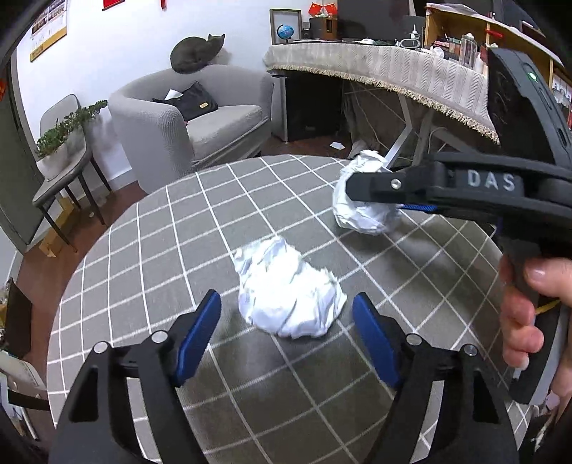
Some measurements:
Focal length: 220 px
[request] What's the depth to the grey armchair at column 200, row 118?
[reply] 35.6in.
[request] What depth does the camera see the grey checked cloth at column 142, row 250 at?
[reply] 7.0in.
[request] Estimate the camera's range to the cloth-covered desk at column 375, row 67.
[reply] 23.4in.
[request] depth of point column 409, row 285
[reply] 5.7in.
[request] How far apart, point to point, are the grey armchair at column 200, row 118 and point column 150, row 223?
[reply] 37.1in.
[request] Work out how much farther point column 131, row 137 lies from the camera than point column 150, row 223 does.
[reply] 17.7in.
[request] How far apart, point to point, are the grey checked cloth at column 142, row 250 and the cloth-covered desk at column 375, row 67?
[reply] 35.8in.
